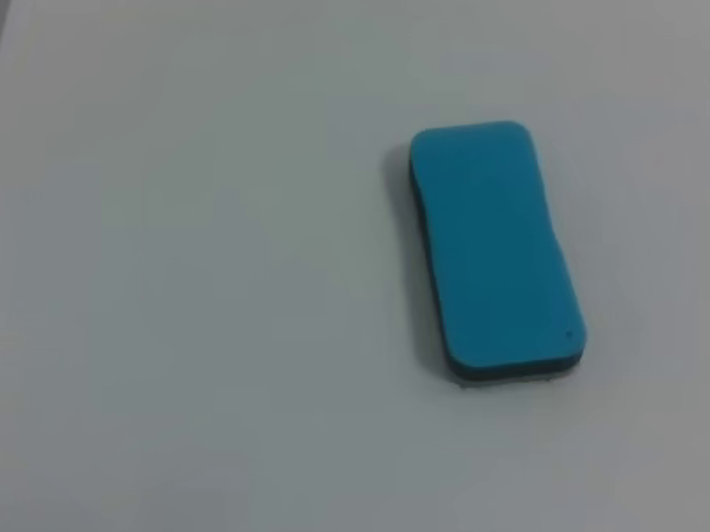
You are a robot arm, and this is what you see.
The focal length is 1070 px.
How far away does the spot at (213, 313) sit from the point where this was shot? 39.6 centimetres from the camera.
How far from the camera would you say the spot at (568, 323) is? About 37.3 centimetres.
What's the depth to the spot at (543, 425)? Its depth is about 37.3 centimetres.
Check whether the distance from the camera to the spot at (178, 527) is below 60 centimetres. Yep
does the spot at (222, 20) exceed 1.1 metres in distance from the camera Nope
